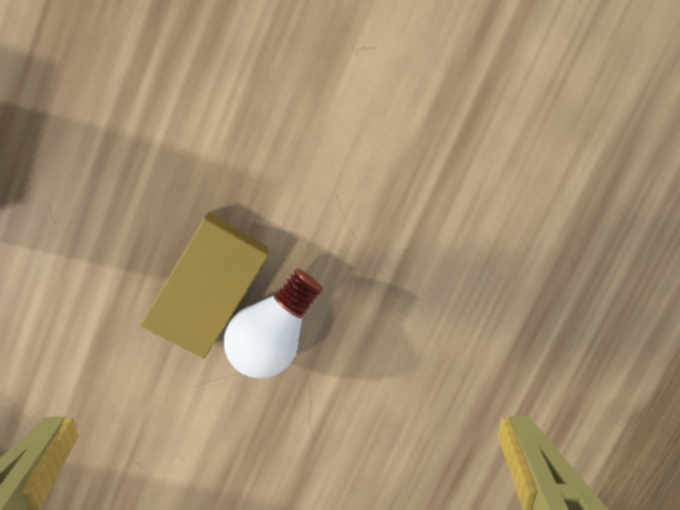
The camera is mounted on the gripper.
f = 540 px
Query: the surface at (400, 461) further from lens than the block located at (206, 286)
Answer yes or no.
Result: Yes.
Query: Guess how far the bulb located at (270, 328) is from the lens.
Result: Somewhere near 172 mm.
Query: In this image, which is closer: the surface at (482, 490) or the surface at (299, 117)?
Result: It looks like the surface at (299, 117) is nearer.
